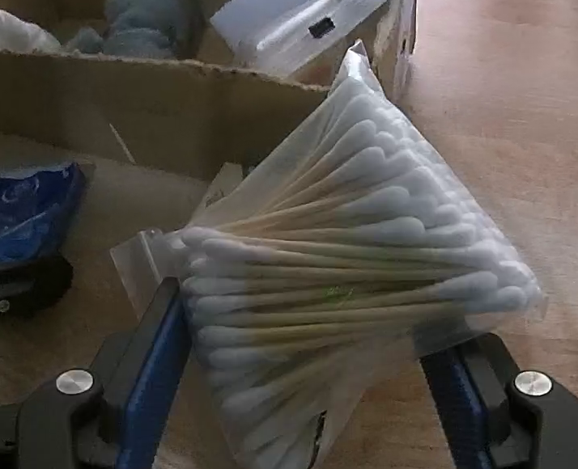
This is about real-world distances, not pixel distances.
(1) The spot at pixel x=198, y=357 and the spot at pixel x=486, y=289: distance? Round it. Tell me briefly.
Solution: Around 0.06m.
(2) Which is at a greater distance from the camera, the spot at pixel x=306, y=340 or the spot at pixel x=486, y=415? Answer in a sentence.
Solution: The spot at pixel x=306, y=340 is more distant.
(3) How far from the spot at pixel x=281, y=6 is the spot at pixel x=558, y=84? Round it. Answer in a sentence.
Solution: It's about 0.15m.
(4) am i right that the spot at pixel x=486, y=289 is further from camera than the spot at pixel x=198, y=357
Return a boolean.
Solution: false
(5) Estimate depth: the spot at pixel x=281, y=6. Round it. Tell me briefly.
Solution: Roughly 0.22m.
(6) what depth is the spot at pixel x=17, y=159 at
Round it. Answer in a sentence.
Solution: The depth is 0.24m.
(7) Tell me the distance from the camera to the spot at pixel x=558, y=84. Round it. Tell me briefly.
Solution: Maybe 0.23m.
